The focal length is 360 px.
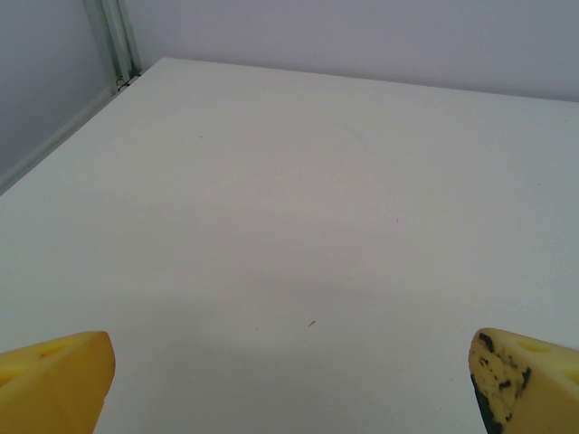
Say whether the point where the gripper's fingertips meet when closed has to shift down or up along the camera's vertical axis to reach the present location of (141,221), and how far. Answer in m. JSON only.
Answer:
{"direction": "up", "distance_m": 0.032}

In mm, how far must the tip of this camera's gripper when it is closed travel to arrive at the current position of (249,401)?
91

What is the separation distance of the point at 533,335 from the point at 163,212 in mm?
241

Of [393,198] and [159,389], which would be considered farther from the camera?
[393,198]

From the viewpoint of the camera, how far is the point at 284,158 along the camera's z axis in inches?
12.00

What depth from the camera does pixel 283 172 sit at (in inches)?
11.46

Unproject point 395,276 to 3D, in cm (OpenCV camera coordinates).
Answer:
(6.8, 3.7, 21.9)

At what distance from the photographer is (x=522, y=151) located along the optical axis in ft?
1.061

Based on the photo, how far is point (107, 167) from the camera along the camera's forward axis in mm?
289

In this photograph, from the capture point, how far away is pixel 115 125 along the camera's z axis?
1.099 feet

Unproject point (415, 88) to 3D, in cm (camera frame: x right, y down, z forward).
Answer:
(15.1, -15.1, 41.2)

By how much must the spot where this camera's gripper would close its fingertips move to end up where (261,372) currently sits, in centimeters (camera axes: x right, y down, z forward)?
(-1.5, 4.2, 8.2)

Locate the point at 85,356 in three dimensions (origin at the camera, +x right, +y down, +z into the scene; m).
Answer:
(-0.049, 0.034, 0.085)

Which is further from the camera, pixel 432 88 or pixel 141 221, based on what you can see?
pixel 432 88

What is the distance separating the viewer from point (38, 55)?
364mm

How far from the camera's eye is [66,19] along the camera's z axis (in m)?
0.393

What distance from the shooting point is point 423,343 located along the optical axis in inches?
7.41

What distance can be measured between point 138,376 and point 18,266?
0.113m

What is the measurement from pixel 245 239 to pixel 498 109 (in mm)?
322

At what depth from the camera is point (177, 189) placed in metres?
0.272

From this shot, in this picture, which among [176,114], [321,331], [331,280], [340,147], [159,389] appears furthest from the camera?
[176,114]

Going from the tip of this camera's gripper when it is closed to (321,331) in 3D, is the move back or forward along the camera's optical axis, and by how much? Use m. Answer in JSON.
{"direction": "forward", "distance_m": 0.099}

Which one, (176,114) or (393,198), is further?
(176,114)

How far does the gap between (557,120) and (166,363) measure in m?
0.431

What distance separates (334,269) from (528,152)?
0.236 metres

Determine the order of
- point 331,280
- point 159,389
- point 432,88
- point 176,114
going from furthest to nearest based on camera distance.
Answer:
point 432,88 > point 176,114 > point 331,280 > point 159,389

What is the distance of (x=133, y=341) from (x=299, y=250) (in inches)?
4.31
